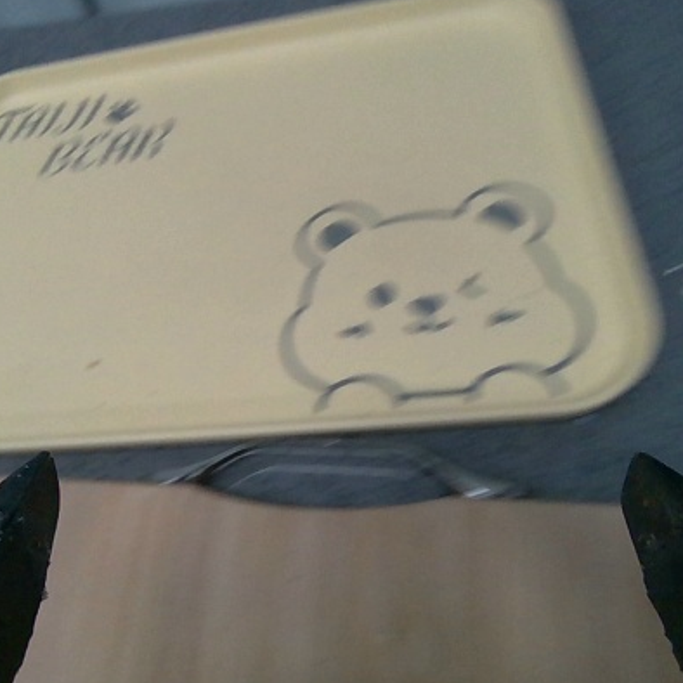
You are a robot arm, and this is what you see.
Query: For this frame, decide whether the end effector is aligned with the metal handle near (x=323, y=465) to within 4 cm. (Y/N)
Result: N
